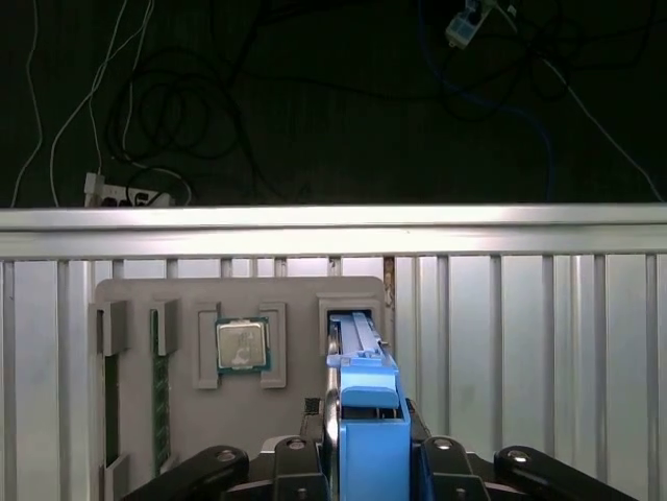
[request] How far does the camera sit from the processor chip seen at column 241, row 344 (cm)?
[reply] 28.3 cm
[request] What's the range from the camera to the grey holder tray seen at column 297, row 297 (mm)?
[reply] 297 mm
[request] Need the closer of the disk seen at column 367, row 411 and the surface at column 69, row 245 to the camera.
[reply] the disk seen at column 367, row 411
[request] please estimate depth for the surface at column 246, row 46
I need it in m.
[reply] 1.130 m
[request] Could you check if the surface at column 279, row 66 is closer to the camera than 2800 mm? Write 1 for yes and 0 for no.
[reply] 1
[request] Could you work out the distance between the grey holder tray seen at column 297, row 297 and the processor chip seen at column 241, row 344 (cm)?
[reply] 5.1 cm
